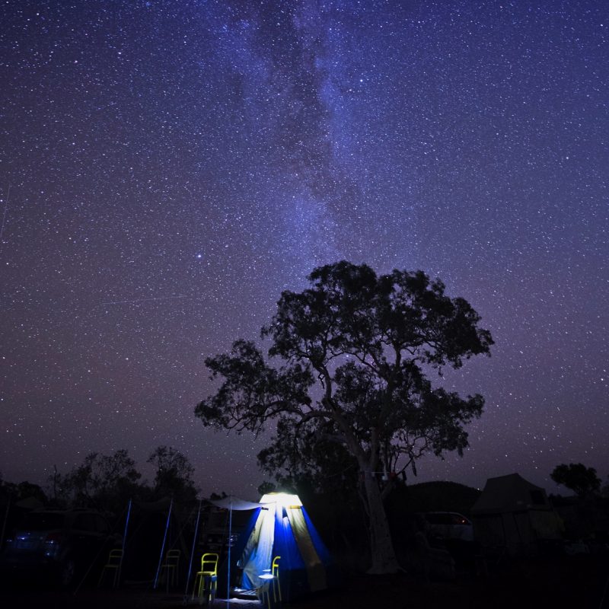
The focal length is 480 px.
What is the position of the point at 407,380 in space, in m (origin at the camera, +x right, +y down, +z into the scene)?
(4.70, 3.45, 21.66)

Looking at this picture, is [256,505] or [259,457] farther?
[259,457]

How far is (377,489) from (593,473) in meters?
49.3

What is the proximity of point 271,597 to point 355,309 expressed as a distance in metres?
12.6

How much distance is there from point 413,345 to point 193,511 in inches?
463

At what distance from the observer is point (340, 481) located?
1038 inches

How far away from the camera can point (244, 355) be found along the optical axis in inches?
906

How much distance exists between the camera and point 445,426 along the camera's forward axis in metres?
20.8

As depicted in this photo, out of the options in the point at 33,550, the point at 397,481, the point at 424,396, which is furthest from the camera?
the point at 397,481

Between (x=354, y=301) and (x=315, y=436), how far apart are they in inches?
275

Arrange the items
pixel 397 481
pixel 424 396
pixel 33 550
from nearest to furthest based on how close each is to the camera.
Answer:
pixel 33 550 < pixel 424 396 < pixel 397 481

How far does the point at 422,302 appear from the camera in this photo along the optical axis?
21.8 meters

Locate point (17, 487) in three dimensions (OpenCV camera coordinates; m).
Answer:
(-26.36, 16.84, 43.75)

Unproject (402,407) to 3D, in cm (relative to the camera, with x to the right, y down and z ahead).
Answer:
(419, 442, 2038)

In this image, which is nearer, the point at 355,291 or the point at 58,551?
the point at 58,551

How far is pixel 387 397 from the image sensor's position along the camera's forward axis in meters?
20.5

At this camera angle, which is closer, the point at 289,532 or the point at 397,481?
the point at 289,532

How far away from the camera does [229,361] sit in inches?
907

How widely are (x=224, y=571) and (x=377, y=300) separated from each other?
12.8 metres

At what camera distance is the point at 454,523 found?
2431 cm

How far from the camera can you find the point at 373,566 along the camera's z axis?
19.0 meters

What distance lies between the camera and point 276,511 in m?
14.7

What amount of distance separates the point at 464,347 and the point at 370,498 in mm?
7800
